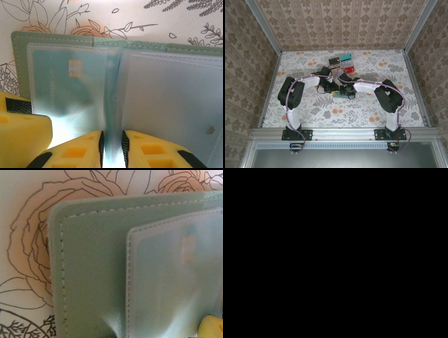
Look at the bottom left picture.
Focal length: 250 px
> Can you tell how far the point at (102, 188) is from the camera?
7.6 cm.
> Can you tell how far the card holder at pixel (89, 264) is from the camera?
7.6 cm.
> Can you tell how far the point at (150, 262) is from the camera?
8.2 cm.
